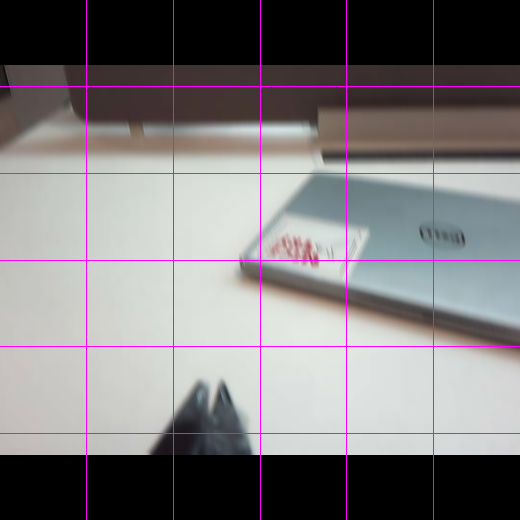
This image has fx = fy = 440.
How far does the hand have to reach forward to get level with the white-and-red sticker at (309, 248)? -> 0.284 m
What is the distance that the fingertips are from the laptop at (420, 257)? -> 0.341 m
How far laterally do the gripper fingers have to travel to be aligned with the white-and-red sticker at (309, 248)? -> 0.058 m right
